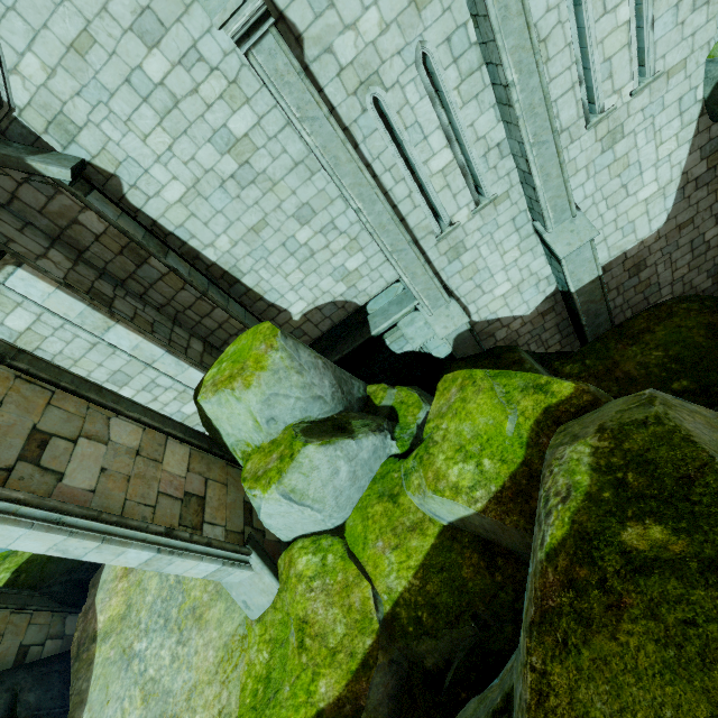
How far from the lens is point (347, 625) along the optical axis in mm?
4859

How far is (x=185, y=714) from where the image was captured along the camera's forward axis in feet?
19.6

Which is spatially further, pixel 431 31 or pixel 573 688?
pixel 431 31

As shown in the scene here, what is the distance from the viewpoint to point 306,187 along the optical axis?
7520 millimetres

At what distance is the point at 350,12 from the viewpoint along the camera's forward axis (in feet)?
17.0

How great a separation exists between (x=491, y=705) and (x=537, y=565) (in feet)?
4.52

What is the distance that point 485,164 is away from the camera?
7066 mm

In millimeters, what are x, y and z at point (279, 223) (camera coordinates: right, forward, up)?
(-1734, 7871, 2964)

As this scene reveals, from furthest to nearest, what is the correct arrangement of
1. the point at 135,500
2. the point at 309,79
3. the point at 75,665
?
the point at 75,665 > the point at 309,79 > the point at 135,500

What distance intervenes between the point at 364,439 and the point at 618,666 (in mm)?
4075

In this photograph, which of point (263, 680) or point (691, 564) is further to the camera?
point (263, 680)

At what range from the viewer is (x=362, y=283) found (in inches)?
368

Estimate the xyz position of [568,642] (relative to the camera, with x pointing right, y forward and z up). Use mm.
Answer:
(1518, 2605, -2056)

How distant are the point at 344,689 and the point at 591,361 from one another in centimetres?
813

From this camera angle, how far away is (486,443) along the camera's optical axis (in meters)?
4.80

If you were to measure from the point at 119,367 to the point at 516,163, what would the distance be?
9.22m

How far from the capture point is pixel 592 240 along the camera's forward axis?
779 centimetres

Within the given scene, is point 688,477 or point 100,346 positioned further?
point 100,346

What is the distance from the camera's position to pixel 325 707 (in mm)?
4465

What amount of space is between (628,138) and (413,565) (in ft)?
30.1

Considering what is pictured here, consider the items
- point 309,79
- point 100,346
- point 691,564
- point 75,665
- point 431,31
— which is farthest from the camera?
point 75,665

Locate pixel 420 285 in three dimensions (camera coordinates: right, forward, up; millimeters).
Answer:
(1347, 7906, 1618)

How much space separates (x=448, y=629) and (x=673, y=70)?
10258 mm
